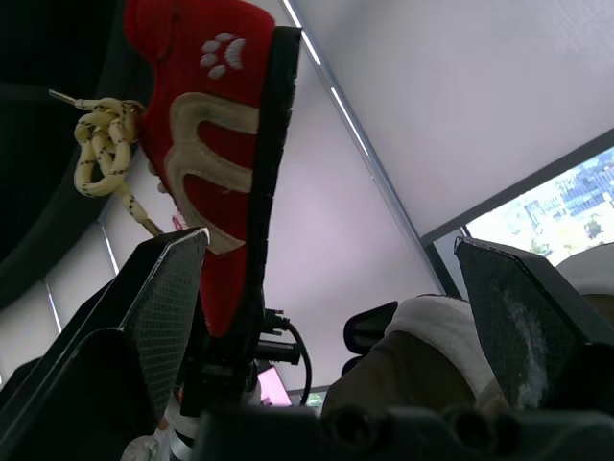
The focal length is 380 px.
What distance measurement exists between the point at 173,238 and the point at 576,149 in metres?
0.971

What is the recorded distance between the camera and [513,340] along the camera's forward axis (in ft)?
0.250

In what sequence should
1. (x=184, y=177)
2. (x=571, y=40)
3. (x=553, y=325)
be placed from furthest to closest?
1. (x=571, y=40)
2. (x=184, y=177)
3. (x=553, y=325)

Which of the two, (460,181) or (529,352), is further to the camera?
(460,181)

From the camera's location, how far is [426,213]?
3.409 feet

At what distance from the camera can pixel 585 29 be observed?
29.41 inches

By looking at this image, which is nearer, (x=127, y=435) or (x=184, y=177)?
(x=127, y=435)

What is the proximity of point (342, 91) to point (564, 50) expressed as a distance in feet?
1.818

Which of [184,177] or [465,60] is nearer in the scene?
[184,177]

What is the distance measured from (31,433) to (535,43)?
1.022 m

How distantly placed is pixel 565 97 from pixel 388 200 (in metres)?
0.479

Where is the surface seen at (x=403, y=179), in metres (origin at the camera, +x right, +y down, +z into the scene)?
(0.277, -0.134, 1.056)

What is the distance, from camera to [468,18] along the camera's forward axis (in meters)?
0.879

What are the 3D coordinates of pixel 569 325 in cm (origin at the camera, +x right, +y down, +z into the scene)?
(4.5, 1.7, 6.2)

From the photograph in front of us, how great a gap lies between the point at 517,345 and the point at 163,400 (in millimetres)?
73

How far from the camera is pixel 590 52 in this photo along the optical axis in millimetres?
750

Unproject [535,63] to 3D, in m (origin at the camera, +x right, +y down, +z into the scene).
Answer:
(0.509, -0.357, 0.814)

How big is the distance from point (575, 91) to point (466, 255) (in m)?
0.913

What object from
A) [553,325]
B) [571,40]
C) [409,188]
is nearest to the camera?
[553,325]

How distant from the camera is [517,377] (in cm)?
7.5

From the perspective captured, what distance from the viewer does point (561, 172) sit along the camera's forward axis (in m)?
0.838

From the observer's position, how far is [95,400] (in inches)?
2.42

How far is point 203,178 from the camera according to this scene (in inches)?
5.95
